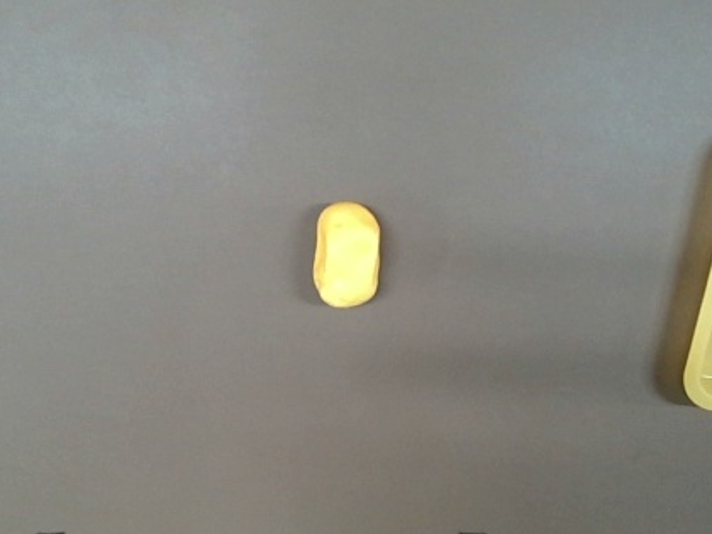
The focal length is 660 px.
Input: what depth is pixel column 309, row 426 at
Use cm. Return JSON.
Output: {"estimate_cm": 64.5}
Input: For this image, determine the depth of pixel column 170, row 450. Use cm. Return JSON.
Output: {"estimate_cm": 64.5}
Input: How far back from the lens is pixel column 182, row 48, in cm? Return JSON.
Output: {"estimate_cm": 58.9}
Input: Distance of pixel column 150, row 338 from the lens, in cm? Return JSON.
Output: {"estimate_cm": 62.7}
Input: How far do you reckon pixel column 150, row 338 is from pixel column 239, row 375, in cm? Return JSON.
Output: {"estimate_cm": 9.5}
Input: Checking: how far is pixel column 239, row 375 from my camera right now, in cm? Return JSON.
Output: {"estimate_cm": 63.5}
